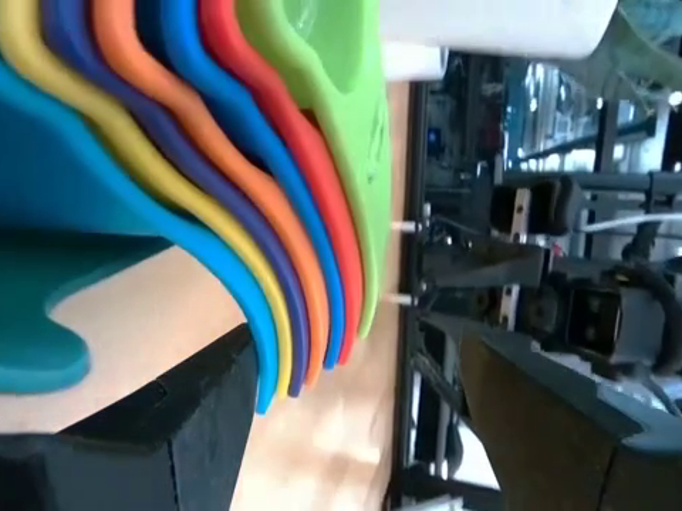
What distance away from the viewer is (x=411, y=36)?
7.80 inches

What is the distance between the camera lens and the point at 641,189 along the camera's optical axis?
1.03 meters

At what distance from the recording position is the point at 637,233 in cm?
111.3

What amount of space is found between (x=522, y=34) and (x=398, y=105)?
0.44 m

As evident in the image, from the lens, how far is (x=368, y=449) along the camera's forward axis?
1.825 ft

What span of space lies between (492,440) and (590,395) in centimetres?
2.6

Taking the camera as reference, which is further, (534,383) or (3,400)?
(3,400)

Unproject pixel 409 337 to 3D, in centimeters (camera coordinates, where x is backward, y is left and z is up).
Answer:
(-70.9, -10.4, -12.5)

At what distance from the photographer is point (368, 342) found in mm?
521

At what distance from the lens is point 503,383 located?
0.282ft

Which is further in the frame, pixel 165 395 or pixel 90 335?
pixel 90 335

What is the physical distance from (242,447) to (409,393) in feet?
2.26

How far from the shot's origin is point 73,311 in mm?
118

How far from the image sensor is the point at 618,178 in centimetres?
104.0

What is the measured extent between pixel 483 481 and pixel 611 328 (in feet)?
1.75

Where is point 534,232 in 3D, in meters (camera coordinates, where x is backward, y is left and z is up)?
(-0.333, -0.137, 0.017)

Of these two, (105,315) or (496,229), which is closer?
(105,315)

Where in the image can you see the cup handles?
(284, 371)
